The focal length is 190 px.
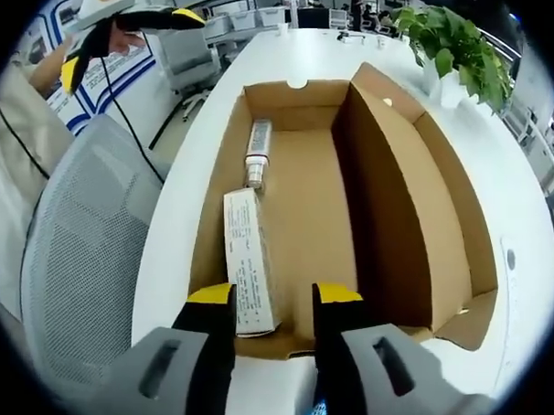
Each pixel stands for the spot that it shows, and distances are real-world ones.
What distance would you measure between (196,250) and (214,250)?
25 millimetres

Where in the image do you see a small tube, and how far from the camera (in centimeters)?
[257,154], 23.3 centimeters

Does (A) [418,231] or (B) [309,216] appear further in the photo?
(B) [309,216]

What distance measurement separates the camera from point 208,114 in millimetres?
358

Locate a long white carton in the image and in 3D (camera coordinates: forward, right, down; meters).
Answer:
[246,268], at (0.132, -0.022, 0.044)

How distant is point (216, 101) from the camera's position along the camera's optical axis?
1.278ft

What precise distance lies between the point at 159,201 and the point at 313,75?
46.5cm

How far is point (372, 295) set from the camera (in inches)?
6.25

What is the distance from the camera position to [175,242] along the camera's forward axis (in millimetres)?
219

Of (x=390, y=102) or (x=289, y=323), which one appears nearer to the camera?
(x=289, y=323)

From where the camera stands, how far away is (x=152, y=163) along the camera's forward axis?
0.877 feet

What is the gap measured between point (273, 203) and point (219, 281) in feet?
0.373

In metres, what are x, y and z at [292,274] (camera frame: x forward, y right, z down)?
(0.186, 0.015, 0.068)

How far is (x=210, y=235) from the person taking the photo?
0.143m

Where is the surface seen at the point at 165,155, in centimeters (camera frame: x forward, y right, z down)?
(151.5, -103.2, -46.9)

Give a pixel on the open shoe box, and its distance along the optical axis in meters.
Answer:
(310, 213), 0.218 meters

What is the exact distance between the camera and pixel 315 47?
58.5 cm

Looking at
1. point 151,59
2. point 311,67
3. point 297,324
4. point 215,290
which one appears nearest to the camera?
point 215,290

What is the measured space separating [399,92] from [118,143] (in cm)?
43.7

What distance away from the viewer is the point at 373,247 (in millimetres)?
173
